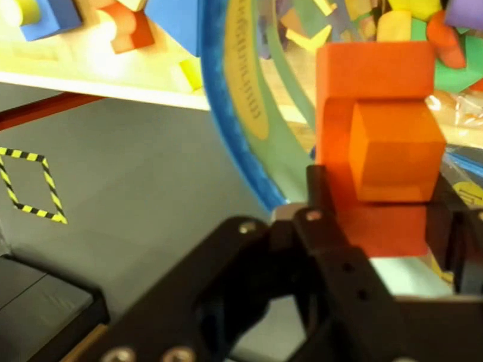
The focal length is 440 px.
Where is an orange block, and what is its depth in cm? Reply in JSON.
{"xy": [442, 37], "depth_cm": 34.2}
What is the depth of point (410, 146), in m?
0.13
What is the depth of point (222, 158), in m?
1.95
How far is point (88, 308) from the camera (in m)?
2.74
